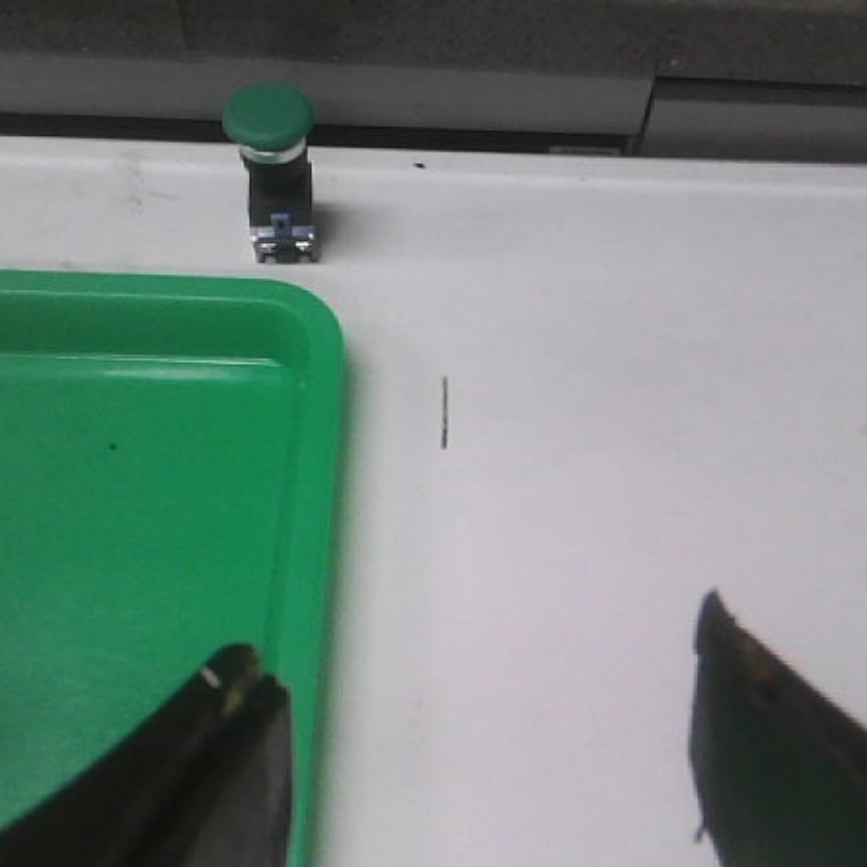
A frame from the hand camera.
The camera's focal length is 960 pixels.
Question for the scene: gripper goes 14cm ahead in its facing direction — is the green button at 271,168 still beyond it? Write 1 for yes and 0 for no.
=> 1
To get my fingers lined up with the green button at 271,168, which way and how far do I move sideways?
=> left: 3.5in
